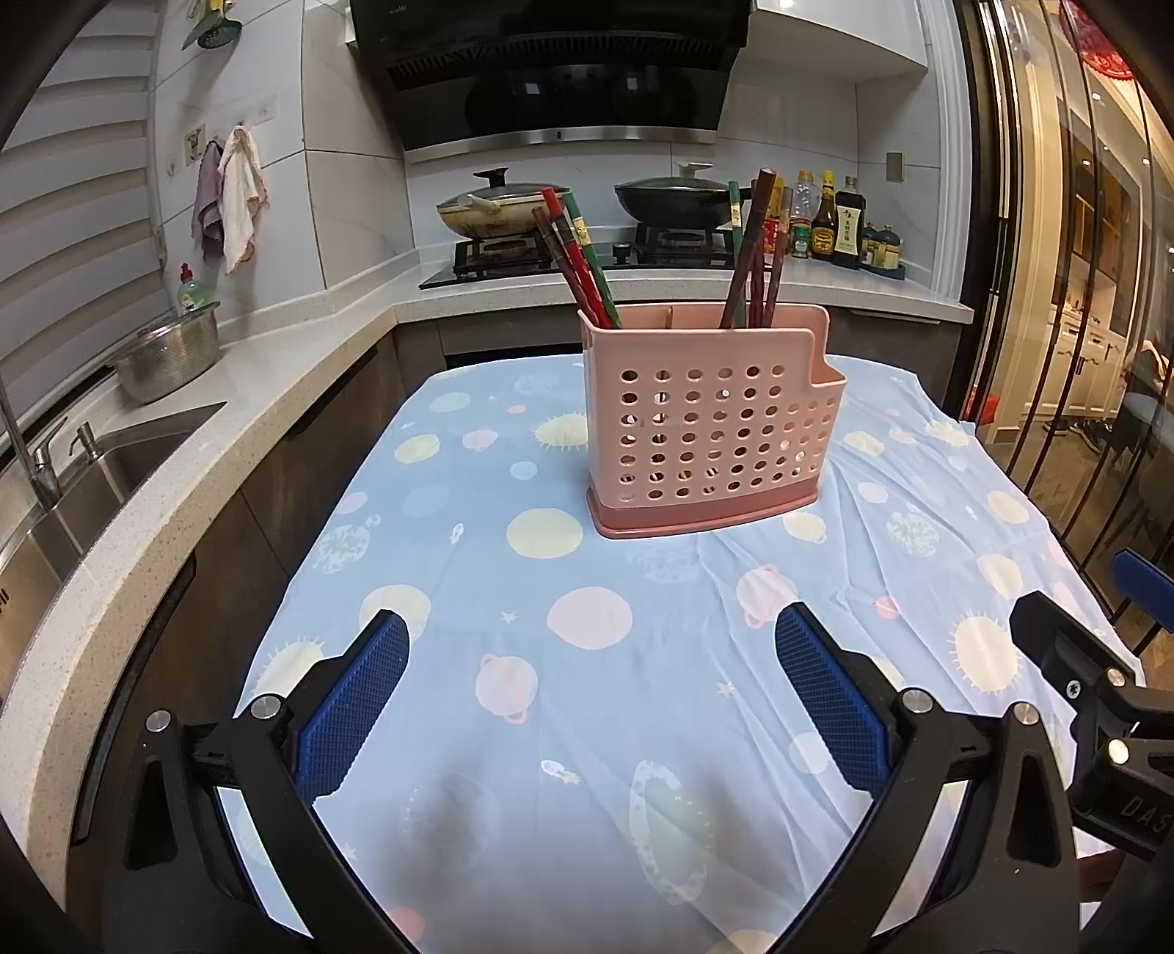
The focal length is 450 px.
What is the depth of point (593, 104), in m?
0.897
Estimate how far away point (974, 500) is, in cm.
31.5
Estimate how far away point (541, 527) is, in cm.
32.2
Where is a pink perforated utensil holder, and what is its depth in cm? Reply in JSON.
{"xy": [709, 434], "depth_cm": 27.3}
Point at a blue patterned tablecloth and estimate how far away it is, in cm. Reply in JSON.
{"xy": [588, 661], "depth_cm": 23.2}
